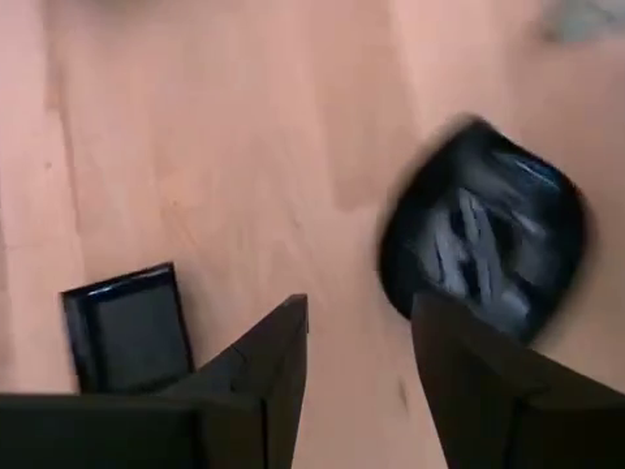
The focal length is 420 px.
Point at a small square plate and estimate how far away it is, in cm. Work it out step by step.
Location: (130, 330)
Opposite edges: (70, 347), (183, 321)
Apparent span = √((183 - 70)² + (347 - 321)²) = 116 px
Physical span ≈ 5.9 cm
Distance = focal length · physical span / apparent span = 420 · 5.9 / 116 = 21.4 cm
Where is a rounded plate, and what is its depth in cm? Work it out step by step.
Location: (485, 248)
Opposite edges: (402, 190), (564, 297)
Apparent span = √((564 - 402)² + (297 - 190)²) = 194 px
Physical span ≈ 8.7 cm
Distance = focal length · physical span / apparent span = 420 · 8.7 / 194 = 18.8 cm
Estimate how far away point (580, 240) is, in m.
0.190
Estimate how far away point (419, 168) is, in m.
0.205
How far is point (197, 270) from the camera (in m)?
0.216
